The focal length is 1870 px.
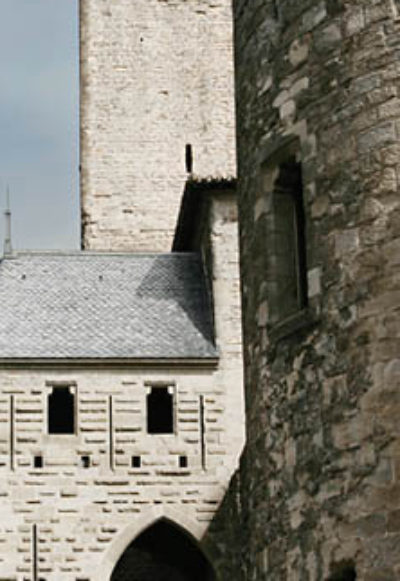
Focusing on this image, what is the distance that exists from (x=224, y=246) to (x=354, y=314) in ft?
57.4

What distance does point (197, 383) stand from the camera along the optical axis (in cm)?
2879

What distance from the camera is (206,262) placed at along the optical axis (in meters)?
30.6

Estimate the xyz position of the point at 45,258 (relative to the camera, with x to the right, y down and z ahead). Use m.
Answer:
(-2.60, -0.53, 31.56)

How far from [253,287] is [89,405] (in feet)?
47.7

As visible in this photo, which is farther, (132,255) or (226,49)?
(226,49)

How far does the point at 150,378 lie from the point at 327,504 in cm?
1637

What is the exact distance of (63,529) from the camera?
27.8 metres

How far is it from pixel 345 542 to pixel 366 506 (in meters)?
0.33

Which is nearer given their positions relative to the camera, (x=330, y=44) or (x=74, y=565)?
(x=330, y=44)

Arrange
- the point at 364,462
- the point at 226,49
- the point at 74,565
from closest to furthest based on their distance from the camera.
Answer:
the point at 364,462
the point at 74,565
the point at 226,49

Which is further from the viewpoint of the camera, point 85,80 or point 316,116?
point 85,80

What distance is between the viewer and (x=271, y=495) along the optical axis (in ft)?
43.8

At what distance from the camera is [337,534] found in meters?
12.3

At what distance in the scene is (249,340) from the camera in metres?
14.1

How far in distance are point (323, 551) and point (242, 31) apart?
4269 mm

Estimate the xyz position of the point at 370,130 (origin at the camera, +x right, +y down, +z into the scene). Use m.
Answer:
(1.13, -1.06, 12.53)

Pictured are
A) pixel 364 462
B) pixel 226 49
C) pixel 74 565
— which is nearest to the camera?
pixel 364 462

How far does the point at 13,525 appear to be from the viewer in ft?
90.6

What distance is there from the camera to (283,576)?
13062mm

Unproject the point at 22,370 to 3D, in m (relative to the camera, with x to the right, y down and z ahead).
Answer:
(-2.72, 1.23, 28.56)

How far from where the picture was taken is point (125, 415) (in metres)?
28.5

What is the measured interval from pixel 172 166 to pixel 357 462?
30167 millimetres
